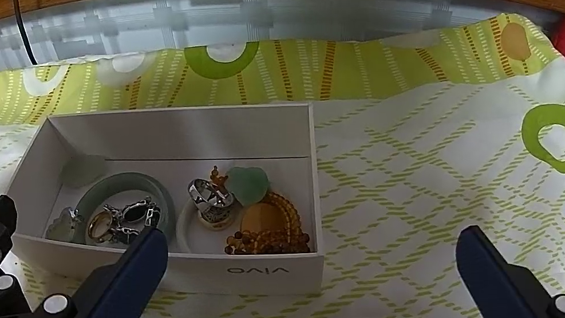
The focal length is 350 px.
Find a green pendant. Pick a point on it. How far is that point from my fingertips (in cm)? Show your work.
Where the fingertips would meet: pixel (312, 229), depth ≈ 12.9 cm
Green pendant: pixel (252, 184), depth ≈ 19.6 cm
Ahead = object depth - fingertip depth = 19.6 - 12.9 = 6.7 cm
Right of the fingertips ≈ -3.4 cm
Down from the fingertips ≈ -0.7 cm
Total distance = √(ahead² + right² + down²) = √(6.7² + (-3.4)² + (-0.7)²) = 7.5 cm
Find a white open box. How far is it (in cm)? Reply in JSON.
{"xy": [252, 270], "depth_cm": 14.3}
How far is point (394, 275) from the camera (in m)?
0.171
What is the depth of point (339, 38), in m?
0.357
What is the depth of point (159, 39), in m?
0.372
